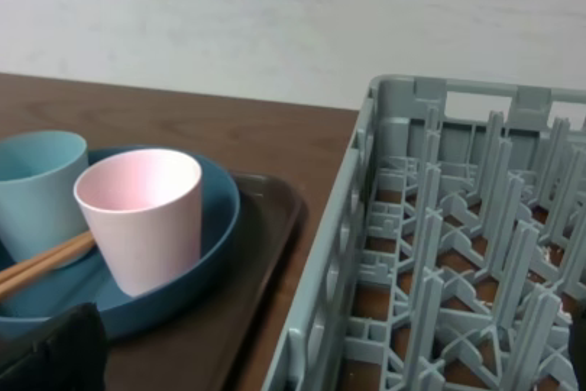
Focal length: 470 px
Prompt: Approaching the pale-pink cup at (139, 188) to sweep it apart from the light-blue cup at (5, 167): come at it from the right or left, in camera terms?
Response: left

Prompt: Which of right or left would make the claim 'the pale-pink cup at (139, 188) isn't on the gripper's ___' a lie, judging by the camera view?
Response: left

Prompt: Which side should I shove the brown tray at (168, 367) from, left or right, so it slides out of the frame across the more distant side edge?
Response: left

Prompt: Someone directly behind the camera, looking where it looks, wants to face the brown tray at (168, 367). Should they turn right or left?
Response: left

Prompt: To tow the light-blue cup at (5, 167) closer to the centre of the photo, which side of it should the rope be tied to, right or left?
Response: right

